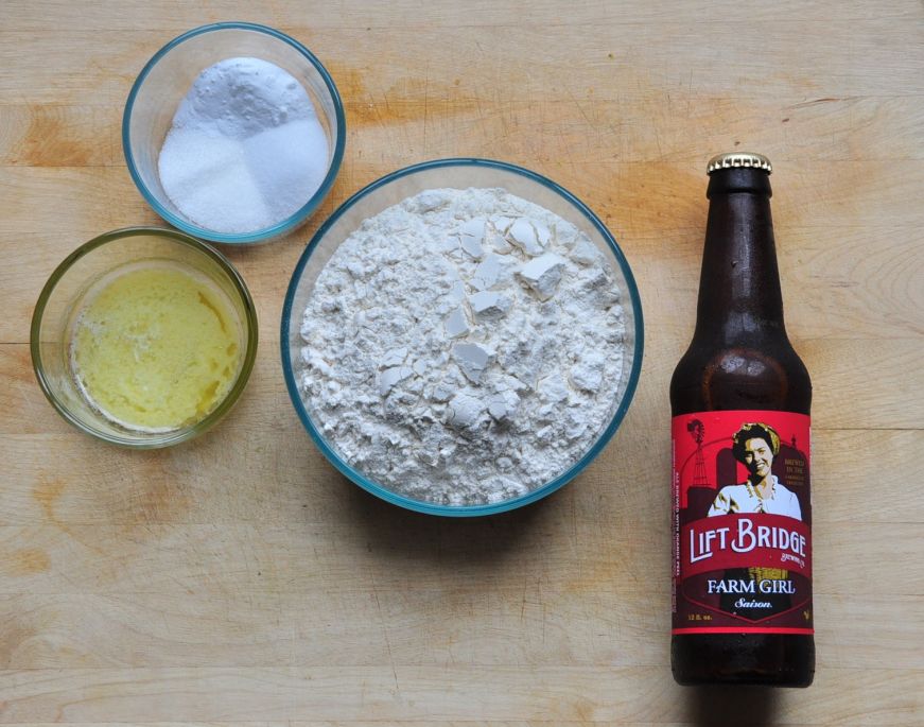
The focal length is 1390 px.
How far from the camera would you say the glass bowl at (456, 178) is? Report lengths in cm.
61.4cm
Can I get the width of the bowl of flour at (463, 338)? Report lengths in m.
0.149m
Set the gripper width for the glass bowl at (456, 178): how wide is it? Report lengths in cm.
15.4cm
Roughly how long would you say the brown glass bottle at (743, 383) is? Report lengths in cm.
21.8cm
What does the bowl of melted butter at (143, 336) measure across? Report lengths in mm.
99mm
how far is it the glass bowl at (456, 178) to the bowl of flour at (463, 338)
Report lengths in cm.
8.7cm
